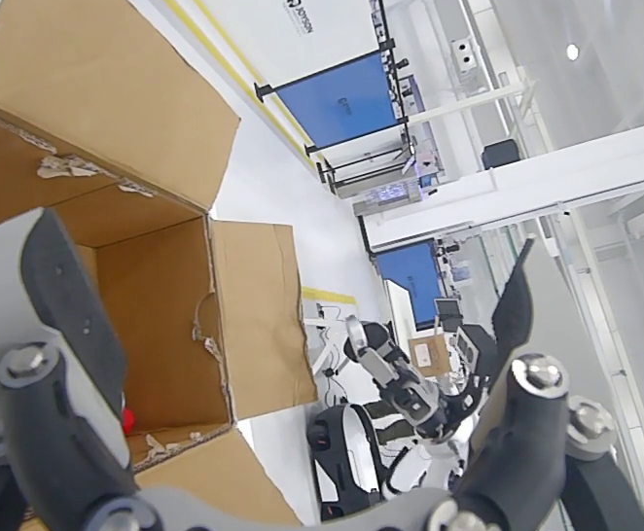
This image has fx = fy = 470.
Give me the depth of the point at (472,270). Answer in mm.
8408 millimeters
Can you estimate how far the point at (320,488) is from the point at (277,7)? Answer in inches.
115.7 inches
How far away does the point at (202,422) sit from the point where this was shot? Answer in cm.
49.8 centimeters
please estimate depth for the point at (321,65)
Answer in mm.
3479 millimeters
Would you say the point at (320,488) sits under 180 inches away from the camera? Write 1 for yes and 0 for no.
1
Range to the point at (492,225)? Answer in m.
7.120 meters
